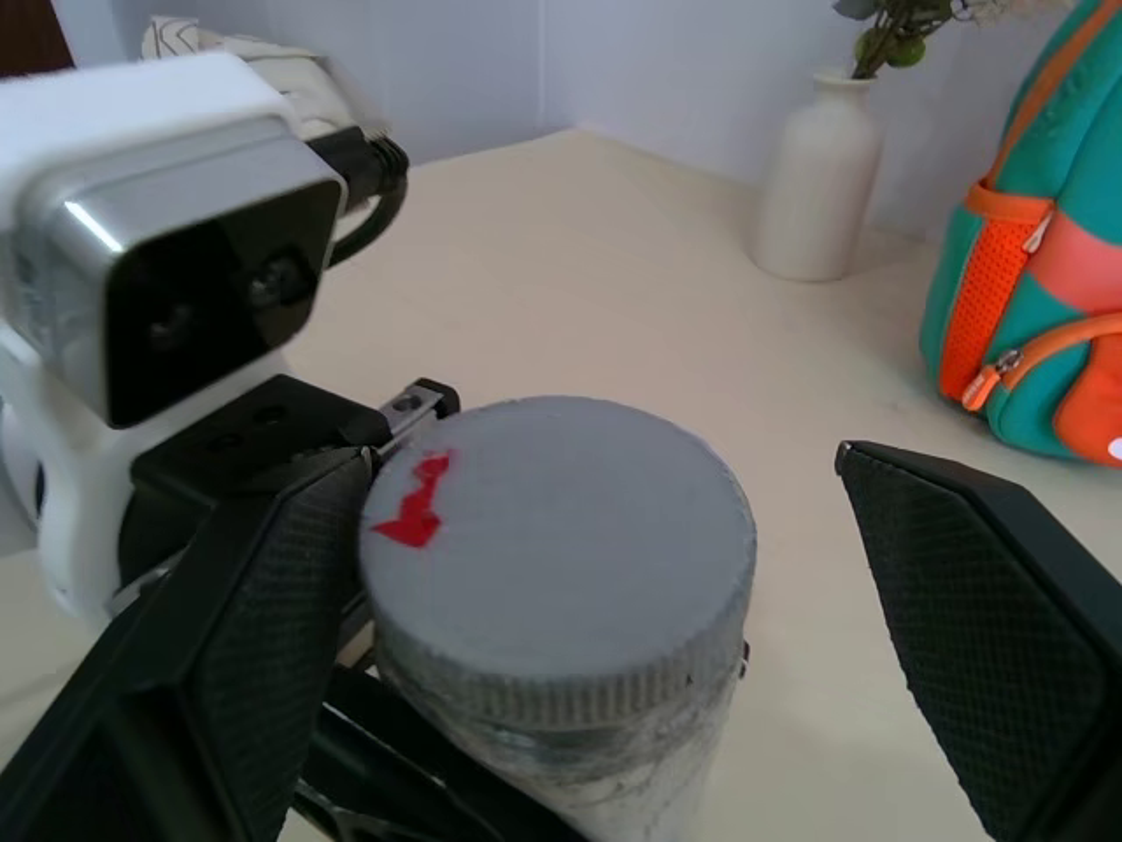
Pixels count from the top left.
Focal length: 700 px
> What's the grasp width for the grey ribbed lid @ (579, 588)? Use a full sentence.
The physical width of the grey ribbed lid @ (579, 588) comes out to 4.4 centimetres.
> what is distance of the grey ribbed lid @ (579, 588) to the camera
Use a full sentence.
The grey ribbed lid @ (579, 588) sits 7.4 centimetres from the camera.
